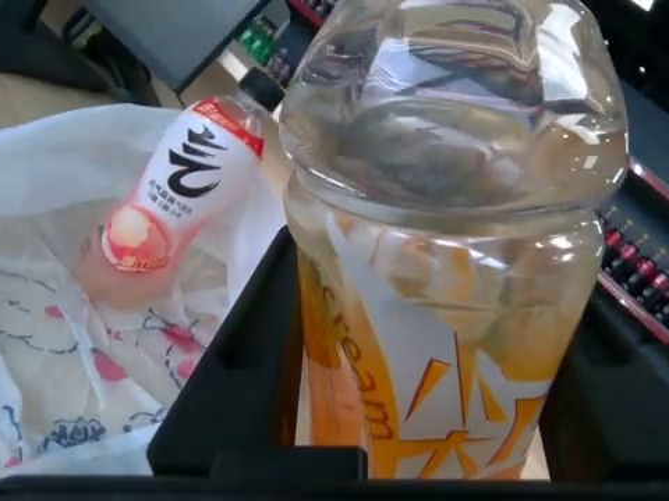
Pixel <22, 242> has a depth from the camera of 0.353 m.
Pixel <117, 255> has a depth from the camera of 0.347 m.
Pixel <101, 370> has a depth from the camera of 0.313 m.
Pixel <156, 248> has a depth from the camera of 0.351 m.
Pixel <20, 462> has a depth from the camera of 0.237 m.
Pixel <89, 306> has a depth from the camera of 0.352 m.
